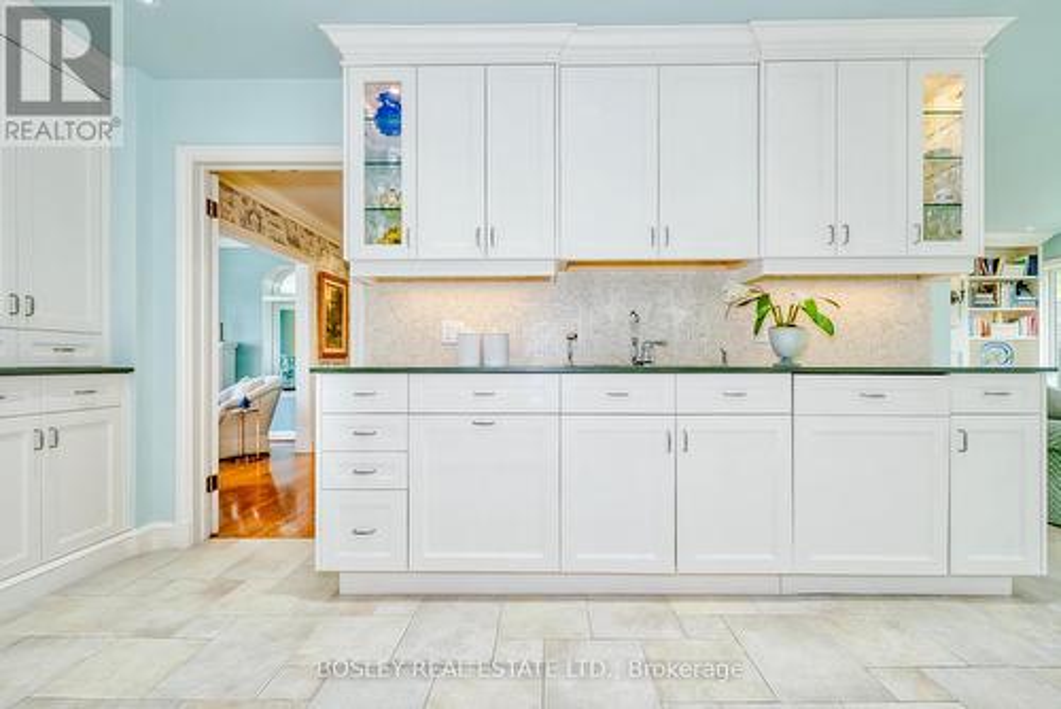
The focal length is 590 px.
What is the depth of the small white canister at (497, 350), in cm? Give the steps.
Edge pixels: (495, 332), (495, 367)
Physical size ≈ 16.9 cm
Apparent size = 367 − 332 = 35 px
Depth = focal length × physical size ÷ apparent size = 590 × 16.9 ÷ 35 = 284.9 cm
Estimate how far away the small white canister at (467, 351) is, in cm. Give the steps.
Edge pixels: (469, 332), (469, 367)
Physical size ≈ 16.9 cm
Apparent size = 367 − 332 = 35 px
Depth = focal length × physical size ÷ apparent size = 590 × 16.9 ÷ 35 = 284.9 cm
